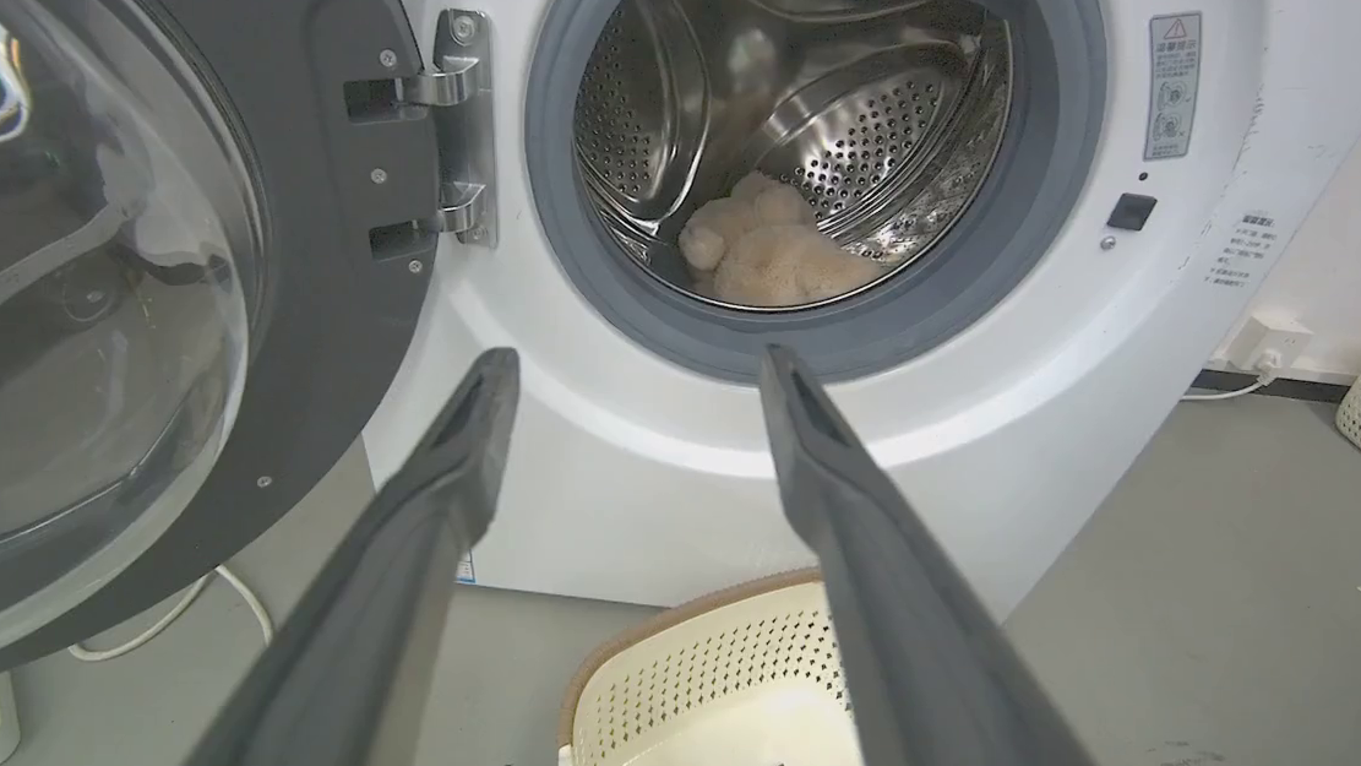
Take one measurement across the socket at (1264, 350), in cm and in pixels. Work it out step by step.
True size ≈ 10.6 cm
Edge pixels: (1249, 371), (1287, 318)
Size in the image = √((1287 - 1249)² + (371 - 318)²) = 65 px
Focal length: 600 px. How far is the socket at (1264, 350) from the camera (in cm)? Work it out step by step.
Distance = focal length · true size / size in the image = 600 · 10.6 / 65 = 97.8 cm
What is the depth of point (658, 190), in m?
0.769
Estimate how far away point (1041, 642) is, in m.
0.636
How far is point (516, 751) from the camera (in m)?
0.510
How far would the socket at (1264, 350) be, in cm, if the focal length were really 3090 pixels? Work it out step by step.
Distance = focal length · true size / size in the image = 3090 · 10.6 / 65 = 503.9 cm
